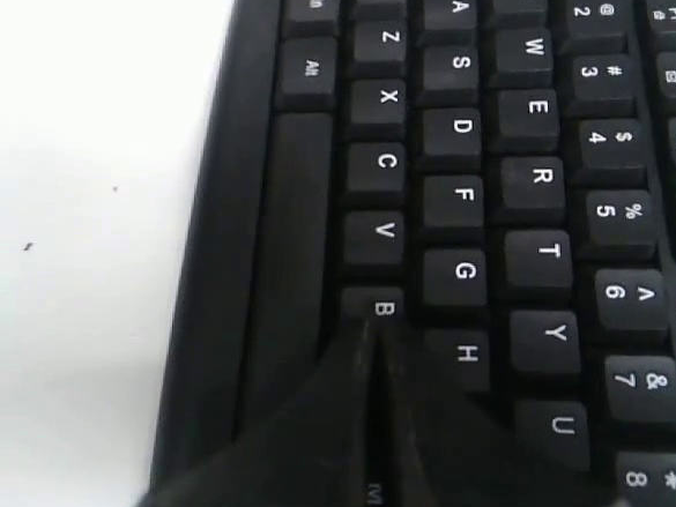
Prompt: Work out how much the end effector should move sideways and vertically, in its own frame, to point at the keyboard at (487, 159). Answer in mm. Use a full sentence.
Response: The in-plane displacement from the gripper axis to the keyboard at (487, 159) amounts to 28 millimeters to the right and 40 millimeters up.

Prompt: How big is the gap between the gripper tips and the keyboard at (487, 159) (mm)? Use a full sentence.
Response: The distance from the fingertips to the keyboard is 62 millimeters.

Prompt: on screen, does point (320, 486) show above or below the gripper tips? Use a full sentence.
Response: In the picture, point (320, 486) is below the gripper tips.

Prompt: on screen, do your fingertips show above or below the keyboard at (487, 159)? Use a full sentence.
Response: In the picture, the fingertips are below the keyboard at (487, 159).

